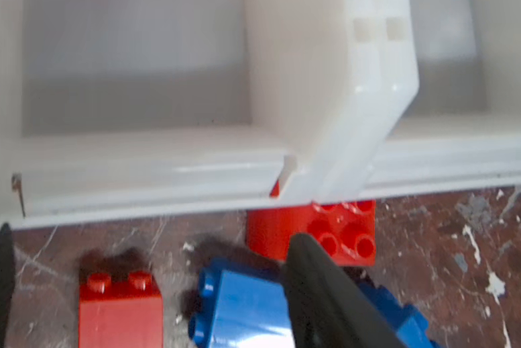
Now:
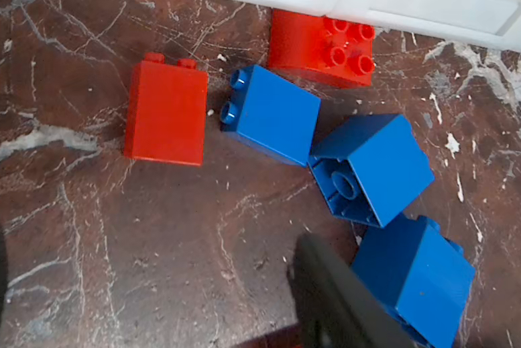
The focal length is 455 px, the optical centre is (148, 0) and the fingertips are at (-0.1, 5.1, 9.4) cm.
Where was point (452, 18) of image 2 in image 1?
[480, 170]
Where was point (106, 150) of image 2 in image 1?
out of view
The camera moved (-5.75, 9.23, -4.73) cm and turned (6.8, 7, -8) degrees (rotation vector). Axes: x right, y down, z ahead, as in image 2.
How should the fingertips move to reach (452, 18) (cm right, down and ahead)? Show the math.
Match in image 1: (480, 170)
Lens distortion: small
With the camera's turn undone = (480, 170) rotated by (-6.8, -7, 8) degrees = (388, 260)
Disparity in y = 260 - 18 = 242 px
Pixels from centre = 260 - 0 = 260 px
Depth = (focal length * move down - pixels from centre * move ahead) / disparity = (455 * 9.23 - 260 * (-4.73)) / 242 = (4199.65 - (-1229.8)) / 242 = 5429.45 / 242 = 22.4 cm
Right of the camera = (x - centre x) * depth / focal length = (452 - 148) * 22.4 / 455 = 15.0 cm
Down from the camera = (y - centre y) * depth / focal length = (18 - 0) * 22.4 / 455 = 0.9 cm
From the fingertips = (right, down, depth) - fingertips = (15.0, 0.9, 22.4) - (-0.1, 5.1, 9.4) = (15.1, -4.2, 13.0) cm
If I closed now, would that point be between the fingertips? no
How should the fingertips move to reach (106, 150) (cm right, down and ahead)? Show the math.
Match in image 1: out of view, so can't triangulate
Estimated depth ≈ 19.9 cm
Right of the camera ≈ -1.9 cm
Down from the camera ≈ 6.1 cm
From the fingertips = (right, down, depth) - fingertips = (-1.9, 6.1, 19.9) - (-0.1, 5.1, 9.4) = (-1.8, 1.0, 10.5) cm
If I closed now, would that point be between the fingertips? no
